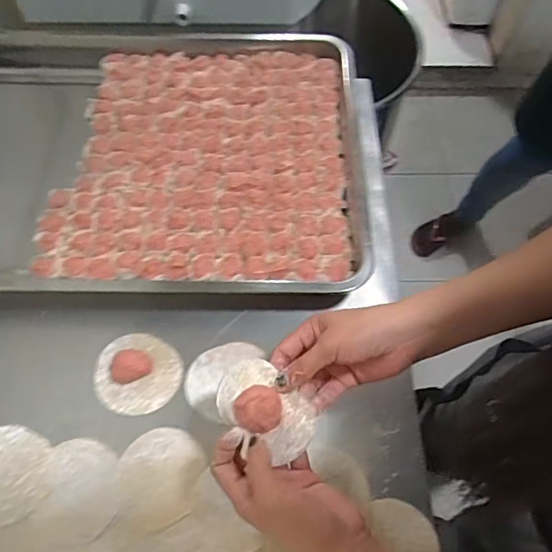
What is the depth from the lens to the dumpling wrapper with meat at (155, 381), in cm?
50.8
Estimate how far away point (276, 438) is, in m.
0.378
